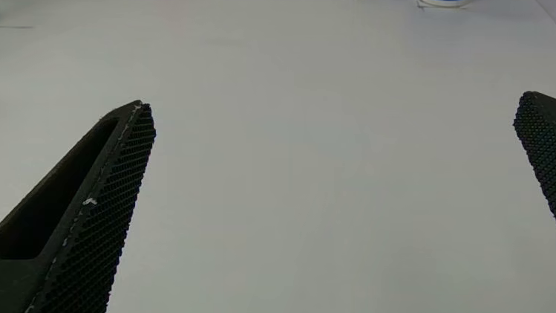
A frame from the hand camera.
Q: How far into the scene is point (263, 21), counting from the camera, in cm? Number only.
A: 46.0
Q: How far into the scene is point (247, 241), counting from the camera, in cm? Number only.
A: 26.6
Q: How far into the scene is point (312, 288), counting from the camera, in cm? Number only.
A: 24.4
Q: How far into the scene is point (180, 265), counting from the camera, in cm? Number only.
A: 25.5
